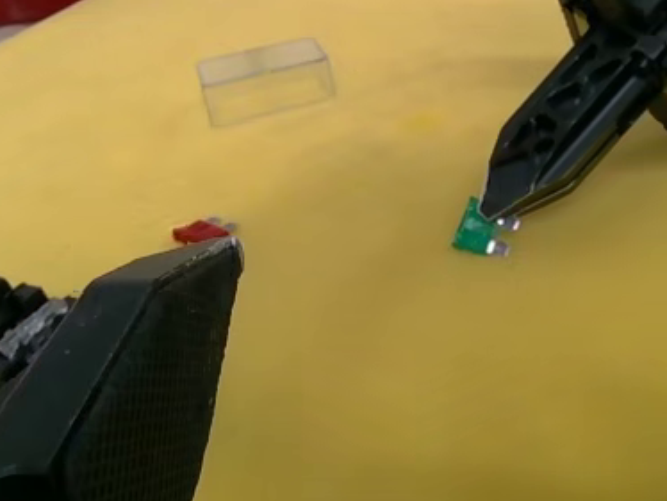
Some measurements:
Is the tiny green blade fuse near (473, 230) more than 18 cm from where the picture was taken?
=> yes
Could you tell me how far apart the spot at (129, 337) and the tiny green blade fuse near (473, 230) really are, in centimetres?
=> about 17.8 cm
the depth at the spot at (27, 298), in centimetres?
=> about 20.7 cm
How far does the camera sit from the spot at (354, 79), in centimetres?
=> about 37.9 cm
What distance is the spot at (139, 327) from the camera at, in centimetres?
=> about 7.2 cm
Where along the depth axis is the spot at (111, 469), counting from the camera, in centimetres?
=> about 6.6 cm
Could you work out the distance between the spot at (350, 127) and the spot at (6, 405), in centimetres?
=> about 27.8 cm
